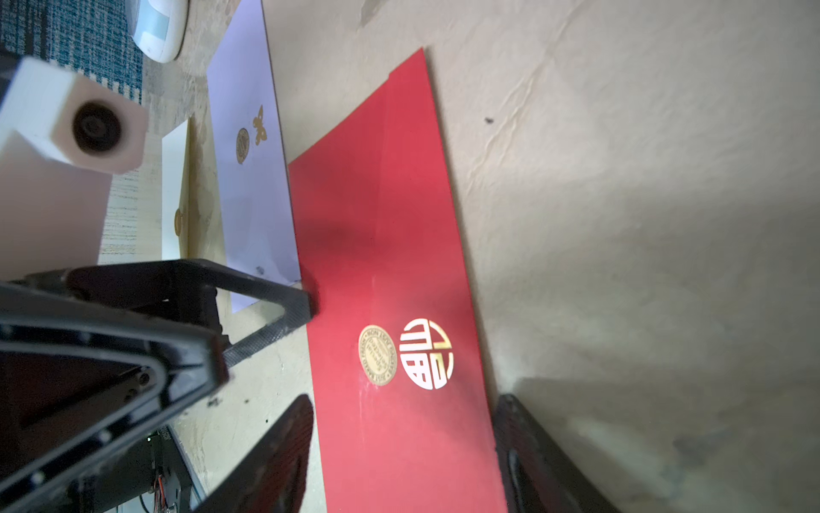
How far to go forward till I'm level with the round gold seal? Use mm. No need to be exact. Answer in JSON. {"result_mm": 38}
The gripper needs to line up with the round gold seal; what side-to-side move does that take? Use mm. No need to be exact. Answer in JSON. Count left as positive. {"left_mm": 14}
